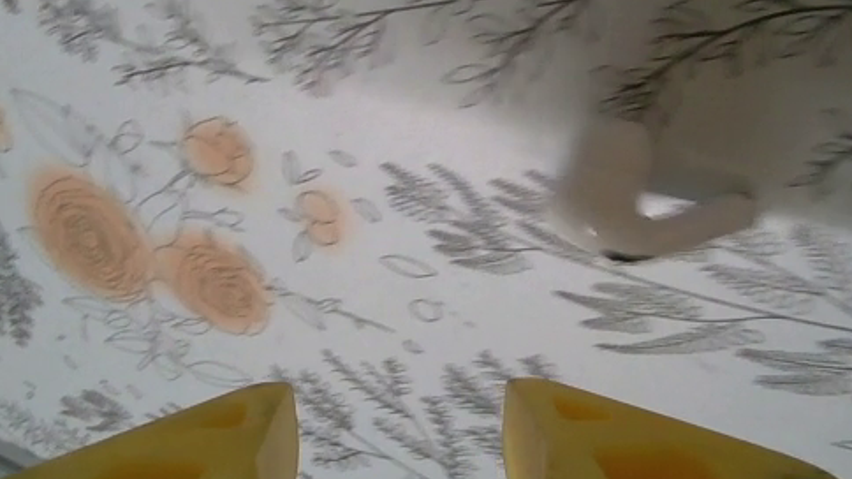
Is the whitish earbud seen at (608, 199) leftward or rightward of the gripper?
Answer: Right
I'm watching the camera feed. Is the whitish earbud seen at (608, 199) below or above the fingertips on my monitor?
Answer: Above
